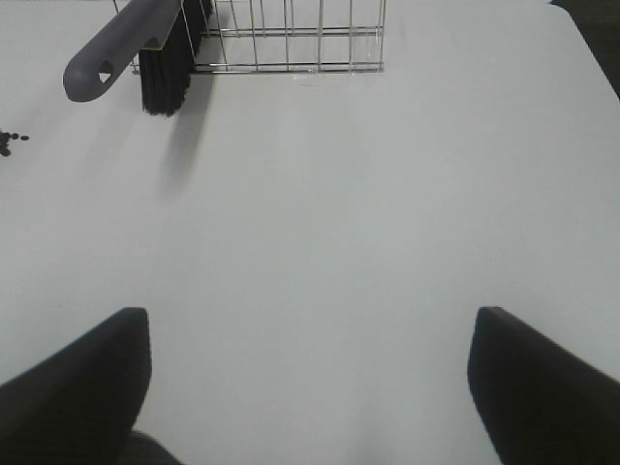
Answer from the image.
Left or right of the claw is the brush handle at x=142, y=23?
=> Hmm, left.
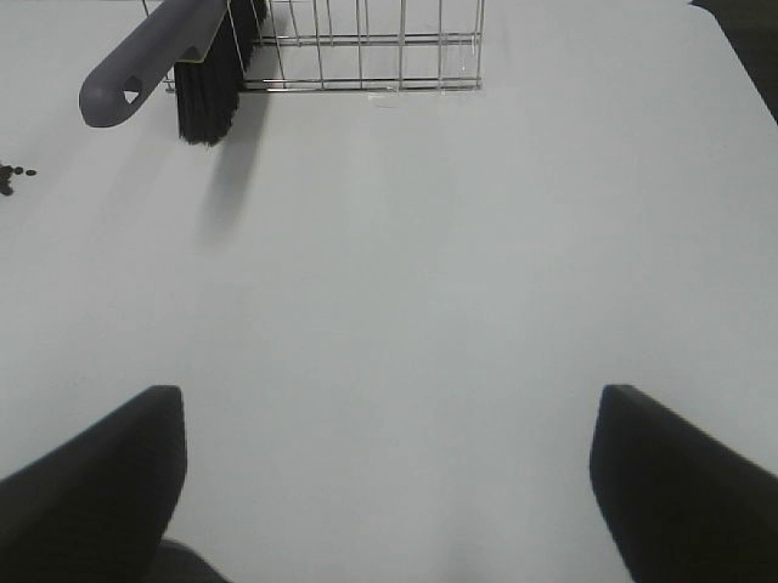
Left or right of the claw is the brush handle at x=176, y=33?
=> Hmm, left.
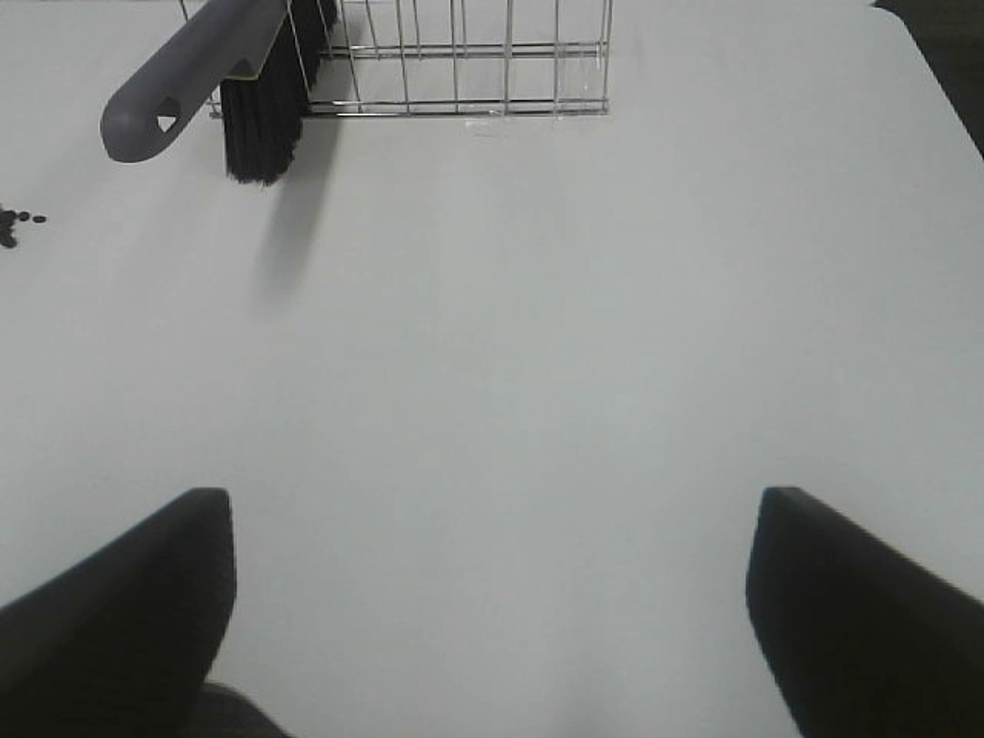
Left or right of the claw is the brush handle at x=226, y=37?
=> Hmm, left.
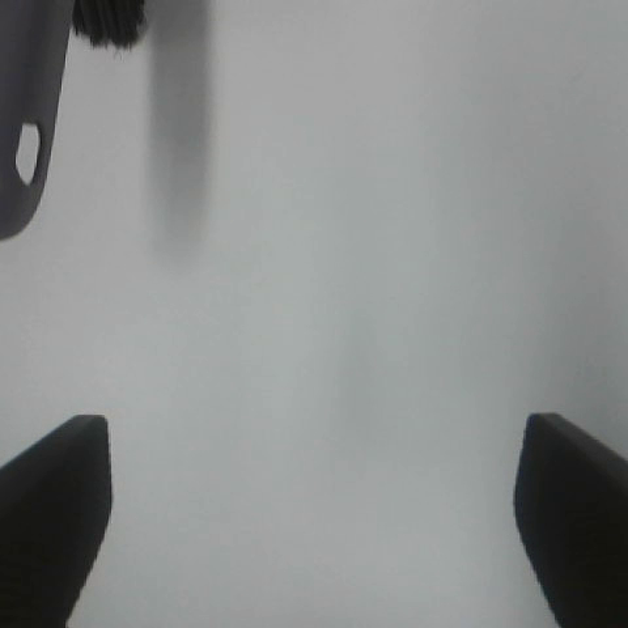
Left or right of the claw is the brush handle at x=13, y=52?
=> Hmm, left.
